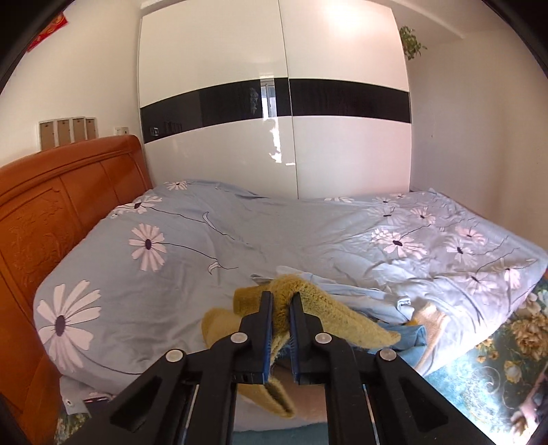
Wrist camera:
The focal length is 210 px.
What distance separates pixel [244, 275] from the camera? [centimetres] roughly 63 cm
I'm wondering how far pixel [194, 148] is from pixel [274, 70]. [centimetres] roughly 69 cm
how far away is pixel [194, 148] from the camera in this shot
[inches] roughly 44 in
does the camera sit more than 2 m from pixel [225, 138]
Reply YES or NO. NO
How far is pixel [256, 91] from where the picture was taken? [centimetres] roughly 102 cm
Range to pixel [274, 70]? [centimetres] roughly 96 cm
